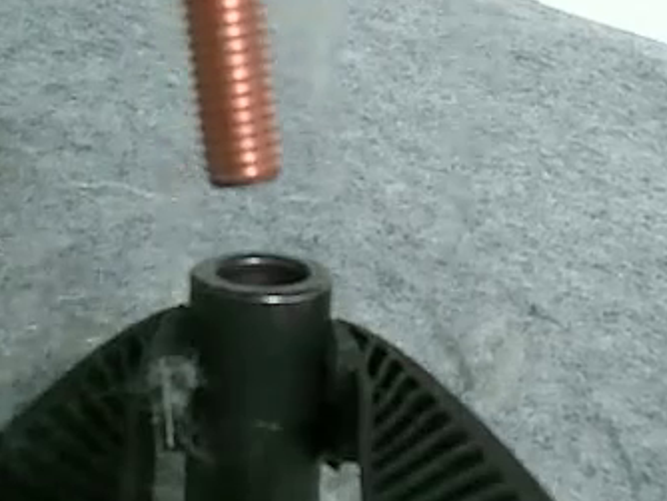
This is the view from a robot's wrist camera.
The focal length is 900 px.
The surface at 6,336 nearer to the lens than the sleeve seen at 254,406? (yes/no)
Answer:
no
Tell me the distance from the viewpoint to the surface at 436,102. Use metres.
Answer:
0.330 m
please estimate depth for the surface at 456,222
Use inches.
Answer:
10.9 in
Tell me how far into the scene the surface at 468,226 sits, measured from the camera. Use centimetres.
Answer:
27.6 cm
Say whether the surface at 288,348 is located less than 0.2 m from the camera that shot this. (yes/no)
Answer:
yes
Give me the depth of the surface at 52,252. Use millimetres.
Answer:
231 mm
